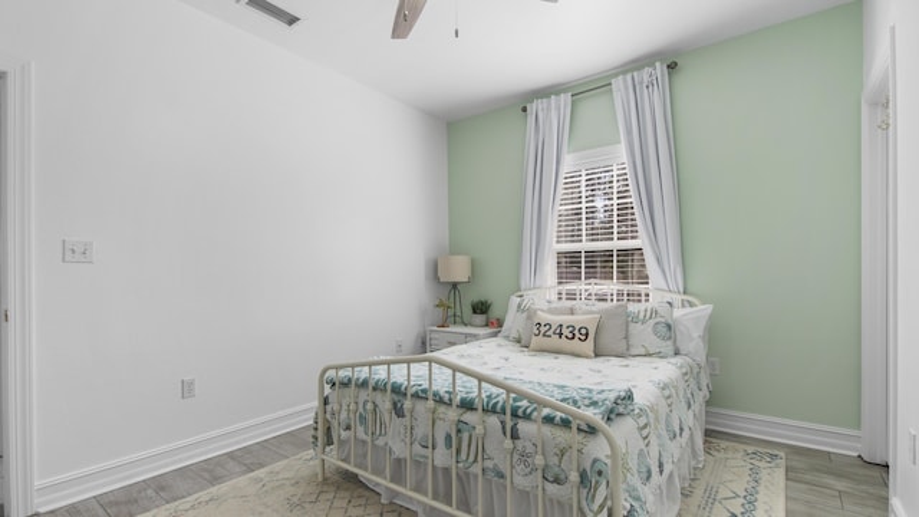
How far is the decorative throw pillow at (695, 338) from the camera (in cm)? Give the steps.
Edge pixels: (708, 304), (701, 365)
Physical size: about 38.5 cm
Size in pixels = sqrt((708 - 701)^2 + (365 - 304)^2) = 61 px
Focal length: about 450 px
Distance from the camera = focal length * physical size / size in pixels = 450 * 38.5 / 61 = 284.0 cm
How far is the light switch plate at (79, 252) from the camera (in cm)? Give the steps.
Edge pixels: (62, 250), (93, 250)
Physical size: about 15.8 cm
Size in pixels = 93 - 62 = 31 px
Distance from the camera = focal length * physical size / size in pixels = 450 * 15.8 / 31 = 229.4 cm
